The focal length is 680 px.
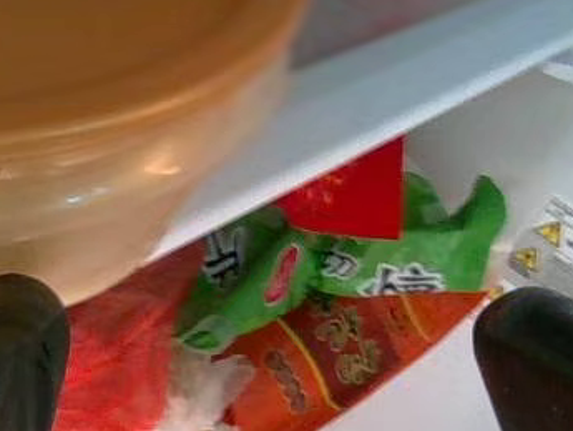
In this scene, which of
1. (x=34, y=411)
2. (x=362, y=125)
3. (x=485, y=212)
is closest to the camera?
(x=34, y=411)

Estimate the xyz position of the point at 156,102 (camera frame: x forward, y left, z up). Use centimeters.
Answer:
(9.6, 1.8, 1.6)

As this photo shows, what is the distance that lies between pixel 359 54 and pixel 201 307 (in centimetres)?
12.1

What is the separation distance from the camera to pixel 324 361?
370 millimetres

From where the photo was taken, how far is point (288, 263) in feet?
1.013

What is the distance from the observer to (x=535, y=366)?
0.087 meters

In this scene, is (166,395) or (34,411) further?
(166,395)

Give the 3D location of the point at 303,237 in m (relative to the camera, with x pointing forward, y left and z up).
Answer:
(0.318, -0.007, -0.011)

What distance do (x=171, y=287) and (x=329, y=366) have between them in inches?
5.39

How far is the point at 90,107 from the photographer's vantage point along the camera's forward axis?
0.301 feet

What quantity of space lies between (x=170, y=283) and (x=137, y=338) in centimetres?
2.6

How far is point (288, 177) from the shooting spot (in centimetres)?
17.2

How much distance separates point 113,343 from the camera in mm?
259

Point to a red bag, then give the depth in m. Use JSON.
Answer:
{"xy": [118, 388], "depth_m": 0.262}

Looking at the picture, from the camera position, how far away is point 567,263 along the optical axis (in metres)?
0.393

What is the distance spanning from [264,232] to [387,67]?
0.115 meters

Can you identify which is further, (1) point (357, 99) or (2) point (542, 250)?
(2) point (542, 250)

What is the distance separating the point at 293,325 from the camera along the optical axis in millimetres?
368
